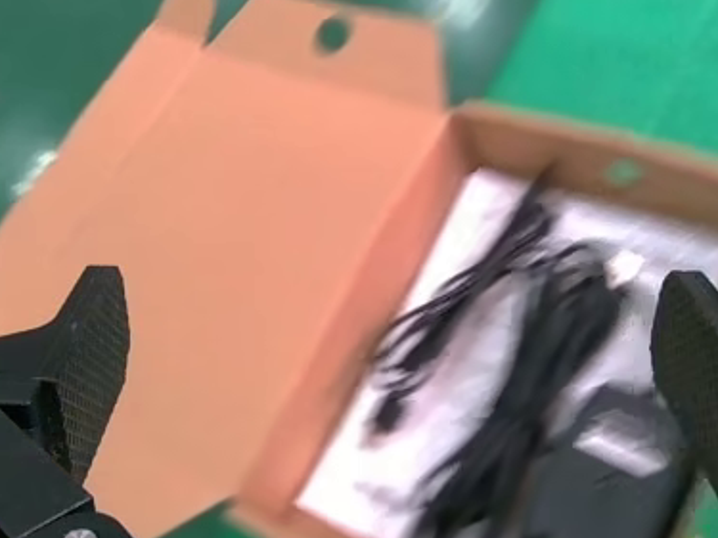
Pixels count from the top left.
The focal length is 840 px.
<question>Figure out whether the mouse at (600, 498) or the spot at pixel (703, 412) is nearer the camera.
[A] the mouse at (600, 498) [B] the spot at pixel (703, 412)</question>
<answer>[B] the spot at pixel (703, 412)</answer>
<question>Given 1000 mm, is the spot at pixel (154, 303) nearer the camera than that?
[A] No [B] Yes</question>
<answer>[B] Yes</answer>
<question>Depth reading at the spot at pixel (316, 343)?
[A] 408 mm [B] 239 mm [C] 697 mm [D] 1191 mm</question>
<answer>[A] 408 mm</answer>
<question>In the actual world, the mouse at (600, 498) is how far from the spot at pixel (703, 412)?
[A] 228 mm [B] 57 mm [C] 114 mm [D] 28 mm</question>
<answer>[A] 228 mm</answer>
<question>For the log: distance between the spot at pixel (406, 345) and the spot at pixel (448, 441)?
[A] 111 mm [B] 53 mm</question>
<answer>[B] 53 mm</answer>
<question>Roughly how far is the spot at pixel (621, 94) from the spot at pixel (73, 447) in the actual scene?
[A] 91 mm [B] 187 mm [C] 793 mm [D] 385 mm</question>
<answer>[D] 385 mm</answer>
